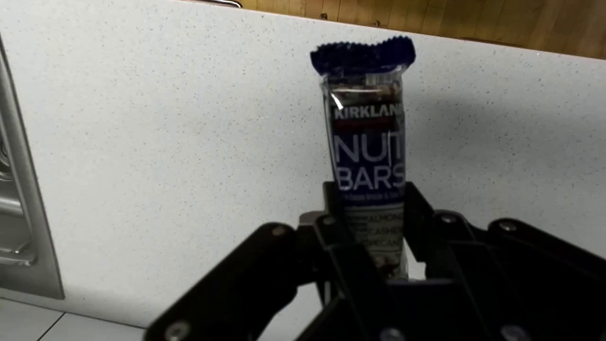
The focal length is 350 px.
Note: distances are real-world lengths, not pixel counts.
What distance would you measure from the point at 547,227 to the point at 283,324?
1.569 ft

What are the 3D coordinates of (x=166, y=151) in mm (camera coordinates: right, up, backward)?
(-215, 30, -540)

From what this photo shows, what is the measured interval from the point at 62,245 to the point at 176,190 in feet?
0.95

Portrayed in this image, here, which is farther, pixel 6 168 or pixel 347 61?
pixel 6 168

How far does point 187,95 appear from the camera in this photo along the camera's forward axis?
0.50 m

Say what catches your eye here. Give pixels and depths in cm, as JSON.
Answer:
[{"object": "sink", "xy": [42, 270], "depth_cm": 69.7}, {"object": "chocolate bar", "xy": [369, 151], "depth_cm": 14.3}]

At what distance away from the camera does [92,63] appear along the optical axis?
1.643 ft

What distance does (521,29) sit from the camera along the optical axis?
3.126 ft

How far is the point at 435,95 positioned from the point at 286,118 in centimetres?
20.0

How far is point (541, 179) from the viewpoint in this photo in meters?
0.47

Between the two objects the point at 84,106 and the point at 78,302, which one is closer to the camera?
the point at 84,106

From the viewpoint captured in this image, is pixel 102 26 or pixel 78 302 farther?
pixel 78 302

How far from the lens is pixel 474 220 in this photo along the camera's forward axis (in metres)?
0.51

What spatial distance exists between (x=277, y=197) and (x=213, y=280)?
44.8 cm

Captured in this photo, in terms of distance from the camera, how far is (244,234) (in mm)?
581

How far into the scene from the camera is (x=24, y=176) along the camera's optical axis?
606mm

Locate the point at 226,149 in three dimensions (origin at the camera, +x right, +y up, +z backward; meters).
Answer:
(-0.119, 0.032, -0.523)

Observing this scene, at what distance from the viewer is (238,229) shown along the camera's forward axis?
581 millimetres
